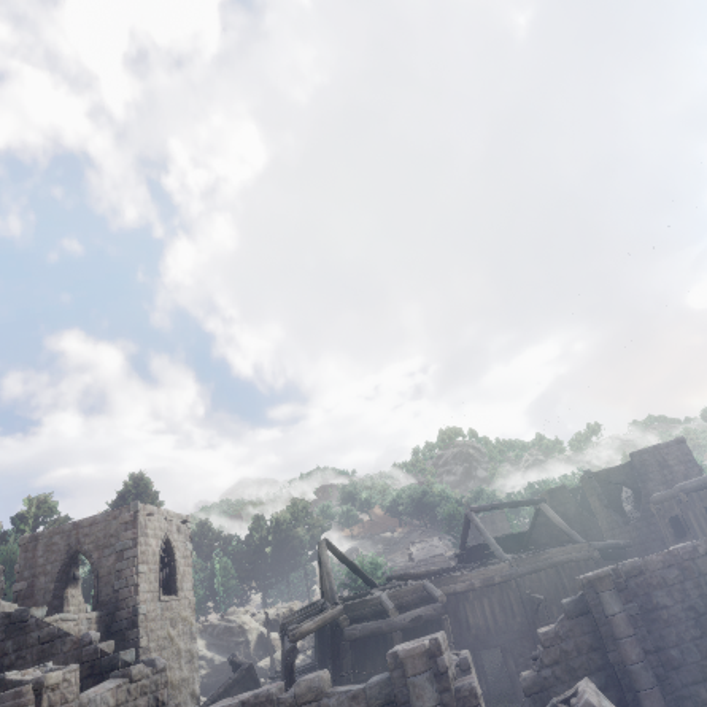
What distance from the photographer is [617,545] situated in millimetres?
27826

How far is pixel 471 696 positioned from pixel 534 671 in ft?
18.2

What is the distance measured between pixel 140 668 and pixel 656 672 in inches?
626

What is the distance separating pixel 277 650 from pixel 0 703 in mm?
36940

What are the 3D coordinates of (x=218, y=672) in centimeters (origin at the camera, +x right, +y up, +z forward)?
(-995, -2409, 4335)

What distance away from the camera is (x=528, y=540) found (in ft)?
115

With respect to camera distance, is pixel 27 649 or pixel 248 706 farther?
pixel 27 649

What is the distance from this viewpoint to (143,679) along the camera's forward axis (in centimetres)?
1855

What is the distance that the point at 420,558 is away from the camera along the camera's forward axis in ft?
269

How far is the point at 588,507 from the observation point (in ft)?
167

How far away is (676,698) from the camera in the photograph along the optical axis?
49.3 ft

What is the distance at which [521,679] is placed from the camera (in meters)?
16.2

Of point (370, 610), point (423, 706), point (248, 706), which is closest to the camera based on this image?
point (423, 706)

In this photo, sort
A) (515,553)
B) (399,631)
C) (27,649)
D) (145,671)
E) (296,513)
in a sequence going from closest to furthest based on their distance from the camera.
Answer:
(145,671) → (27,649) → (399,631) → (515,553) → (296,513)

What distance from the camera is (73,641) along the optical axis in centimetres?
2022

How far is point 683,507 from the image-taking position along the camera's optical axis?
2294 centimetres

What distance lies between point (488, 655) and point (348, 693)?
23674 millimetres

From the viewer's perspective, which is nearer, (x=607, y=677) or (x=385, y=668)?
(x=607, y=677)

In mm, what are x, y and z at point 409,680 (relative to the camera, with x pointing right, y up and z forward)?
(1349, -7191, 12226)

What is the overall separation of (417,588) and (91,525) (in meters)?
16.6

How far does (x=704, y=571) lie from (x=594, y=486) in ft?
76.0

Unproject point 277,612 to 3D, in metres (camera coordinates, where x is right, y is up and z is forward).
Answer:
(-6.37, -22.73, 49.38)

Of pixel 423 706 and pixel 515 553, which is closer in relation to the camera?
pixel 423 706
